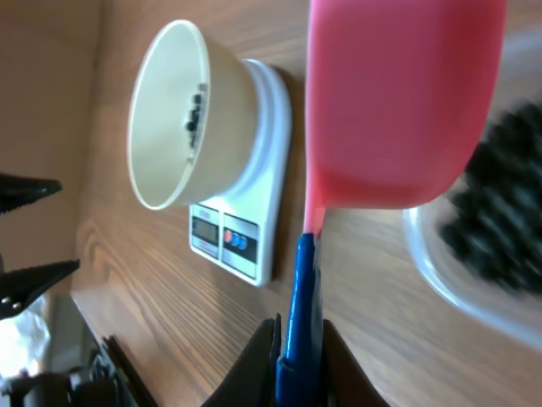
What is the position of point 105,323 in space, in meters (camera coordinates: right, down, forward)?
(-0.341, 0.249, 0.782)

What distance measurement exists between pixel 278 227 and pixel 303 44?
0.176 meters

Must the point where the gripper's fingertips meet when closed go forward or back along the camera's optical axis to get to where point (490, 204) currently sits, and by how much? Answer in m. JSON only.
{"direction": "forward", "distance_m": 0.074}

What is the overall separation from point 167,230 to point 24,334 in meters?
1.783

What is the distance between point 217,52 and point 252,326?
0.262 m

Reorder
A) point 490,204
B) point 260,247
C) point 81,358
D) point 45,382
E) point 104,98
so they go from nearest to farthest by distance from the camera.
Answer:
point 490,204 < point 260,247 < point 45,382 < point 104,98 < point 81,358

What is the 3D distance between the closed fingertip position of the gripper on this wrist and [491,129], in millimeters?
146

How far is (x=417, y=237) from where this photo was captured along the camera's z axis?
0.786ft

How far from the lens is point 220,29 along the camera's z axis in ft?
1.549

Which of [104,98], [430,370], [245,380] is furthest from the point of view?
[104,98]

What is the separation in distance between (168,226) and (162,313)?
0.130m

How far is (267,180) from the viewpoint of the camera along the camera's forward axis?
339mm

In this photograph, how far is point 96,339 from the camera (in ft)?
2.711

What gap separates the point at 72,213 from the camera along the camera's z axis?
1017 millimetres

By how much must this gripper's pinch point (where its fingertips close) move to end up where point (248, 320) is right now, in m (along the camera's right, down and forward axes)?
(-0.030, 0.088, 0.293)

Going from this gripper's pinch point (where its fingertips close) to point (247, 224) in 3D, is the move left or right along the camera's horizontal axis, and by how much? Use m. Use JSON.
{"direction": "left", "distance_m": 0.029}

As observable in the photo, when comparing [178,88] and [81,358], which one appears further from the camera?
[81,358]

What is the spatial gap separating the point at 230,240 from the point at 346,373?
326 millimetres

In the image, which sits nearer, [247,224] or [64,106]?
[247,224]

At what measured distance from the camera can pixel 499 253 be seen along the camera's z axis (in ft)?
0.538

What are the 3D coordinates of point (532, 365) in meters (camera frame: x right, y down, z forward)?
(0.139, 0.086, 0.183)

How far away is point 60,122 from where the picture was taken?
962mm

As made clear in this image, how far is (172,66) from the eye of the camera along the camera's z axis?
38.4 cm

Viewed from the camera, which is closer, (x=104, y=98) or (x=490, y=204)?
(x=490, y=204)

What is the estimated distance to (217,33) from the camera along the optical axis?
480 mm

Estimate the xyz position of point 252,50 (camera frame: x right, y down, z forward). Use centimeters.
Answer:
(-2.0, -17.2, 41.3)
